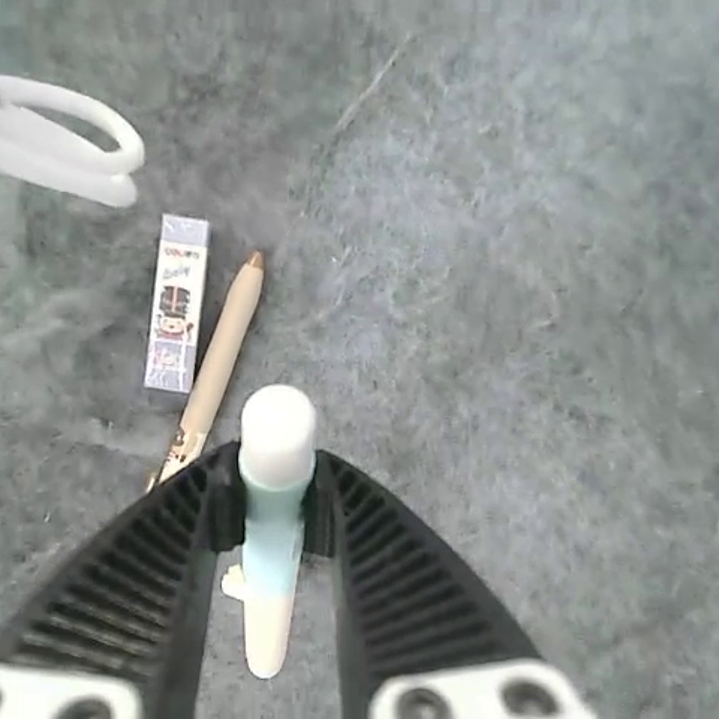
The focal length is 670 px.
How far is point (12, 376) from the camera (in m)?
0.252
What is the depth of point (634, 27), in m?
0.244
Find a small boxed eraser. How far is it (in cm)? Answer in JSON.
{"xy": [183, 243], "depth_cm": 23.5}
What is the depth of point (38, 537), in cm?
25.8
